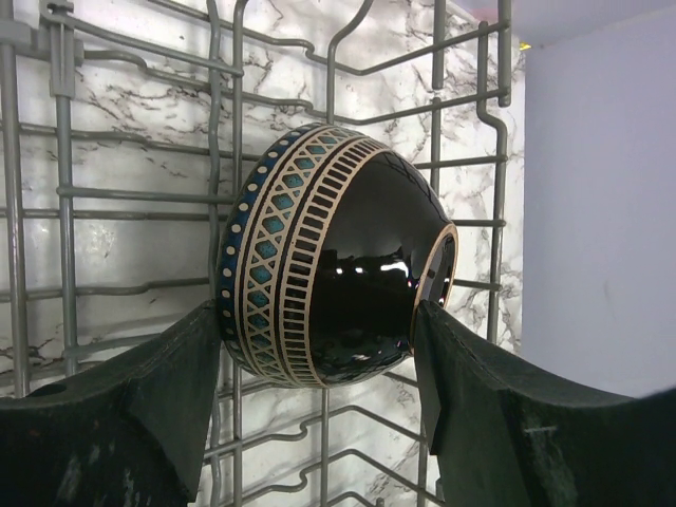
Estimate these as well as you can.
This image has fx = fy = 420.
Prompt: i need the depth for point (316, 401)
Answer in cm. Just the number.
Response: 24.8

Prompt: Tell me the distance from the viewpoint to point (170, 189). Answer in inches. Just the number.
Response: 7.1

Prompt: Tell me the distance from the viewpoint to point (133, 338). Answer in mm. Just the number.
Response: 172

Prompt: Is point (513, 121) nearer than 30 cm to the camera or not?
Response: No.

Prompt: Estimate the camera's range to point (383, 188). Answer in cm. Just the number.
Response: 13.6

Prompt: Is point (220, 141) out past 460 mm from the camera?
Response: No.

